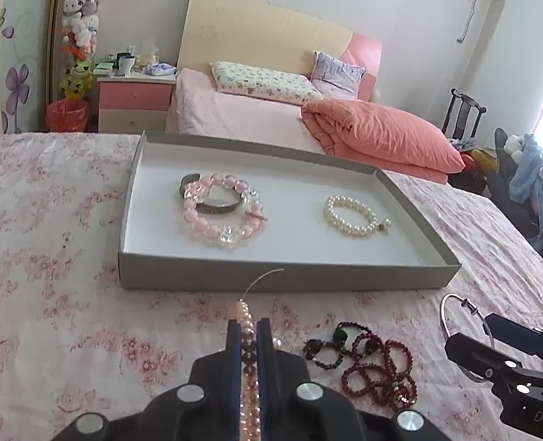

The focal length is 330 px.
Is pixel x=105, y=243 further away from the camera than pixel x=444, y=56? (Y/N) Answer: N
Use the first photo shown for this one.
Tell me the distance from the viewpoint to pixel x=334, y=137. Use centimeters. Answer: 141cm.
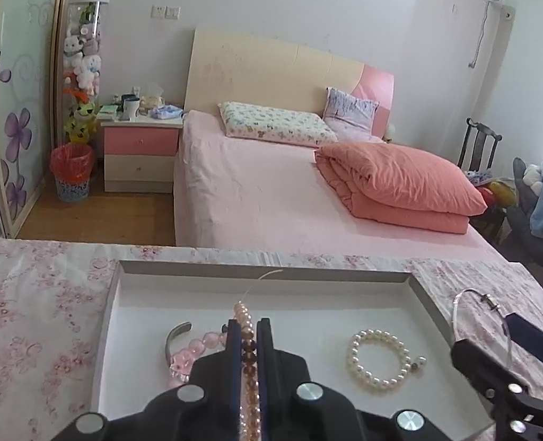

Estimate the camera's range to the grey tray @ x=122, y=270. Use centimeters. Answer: 27cm from the camera.
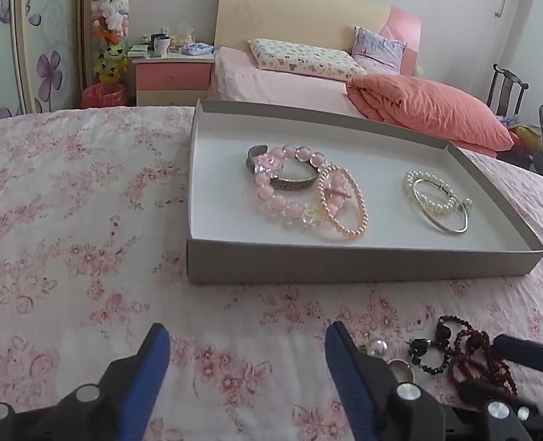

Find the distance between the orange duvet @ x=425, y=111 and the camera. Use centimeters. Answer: The orange duvet @ x=425, y=111 sits about 112cm away.
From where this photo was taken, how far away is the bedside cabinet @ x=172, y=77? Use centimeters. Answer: Roughly 169cm from the viewpoint.
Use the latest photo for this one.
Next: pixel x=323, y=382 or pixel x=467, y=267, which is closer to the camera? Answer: Pixel x=323, y=382 sits closer.
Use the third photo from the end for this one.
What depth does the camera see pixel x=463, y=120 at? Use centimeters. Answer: Roughly 237cm from the viewpoint.
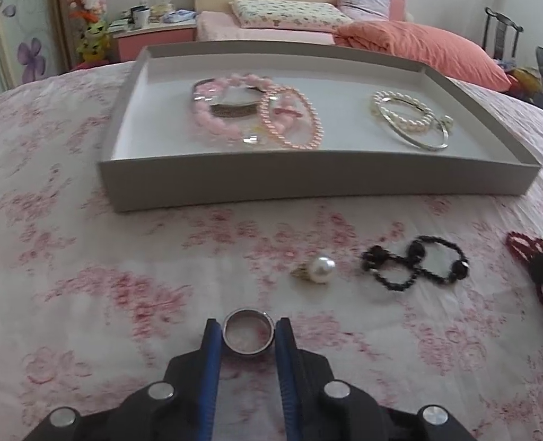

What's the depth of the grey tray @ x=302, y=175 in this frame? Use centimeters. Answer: 17cm, roughly.
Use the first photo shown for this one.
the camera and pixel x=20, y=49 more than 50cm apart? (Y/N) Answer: Y
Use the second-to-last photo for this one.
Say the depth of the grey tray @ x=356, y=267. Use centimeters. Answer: Roughly 19cm.
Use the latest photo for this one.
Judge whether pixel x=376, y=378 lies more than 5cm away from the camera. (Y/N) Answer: Y
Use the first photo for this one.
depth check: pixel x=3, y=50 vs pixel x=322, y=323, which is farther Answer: Pixel x=3, y=50 is deeper.
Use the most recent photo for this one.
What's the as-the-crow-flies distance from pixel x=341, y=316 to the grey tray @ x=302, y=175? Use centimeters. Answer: ~7cm
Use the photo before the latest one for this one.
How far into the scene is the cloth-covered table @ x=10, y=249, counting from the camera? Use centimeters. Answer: The cloth-covered table @ x=10, y=249 sits about 17cm away.
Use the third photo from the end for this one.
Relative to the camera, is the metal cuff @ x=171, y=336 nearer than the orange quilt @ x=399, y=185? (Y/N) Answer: Y
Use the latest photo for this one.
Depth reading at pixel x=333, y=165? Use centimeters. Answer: Its depth is about 17cm.
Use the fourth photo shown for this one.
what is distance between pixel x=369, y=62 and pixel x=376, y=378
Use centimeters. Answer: I get 33cm.
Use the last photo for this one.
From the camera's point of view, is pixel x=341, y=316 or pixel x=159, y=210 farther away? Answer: It would be pixel x=159, y=210.
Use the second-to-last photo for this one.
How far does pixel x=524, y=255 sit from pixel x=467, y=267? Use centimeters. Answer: Approximately 7cm.
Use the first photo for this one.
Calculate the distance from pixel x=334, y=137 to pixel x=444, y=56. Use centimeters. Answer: Around 210cm, point to point.
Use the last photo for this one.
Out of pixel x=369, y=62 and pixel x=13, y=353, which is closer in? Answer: Pretty sure it's pixel x=13, y=353.
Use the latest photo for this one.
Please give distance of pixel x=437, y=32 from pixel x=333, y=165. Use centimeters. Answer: 144cm
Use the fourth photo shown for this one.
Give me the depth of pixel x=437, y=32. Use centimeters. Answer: Approximately 112cm.
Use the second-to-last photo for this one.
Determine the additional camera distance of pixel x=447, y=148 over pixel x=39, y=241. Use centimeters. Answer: Pixel x=447, y=148 is farther by 21cm.
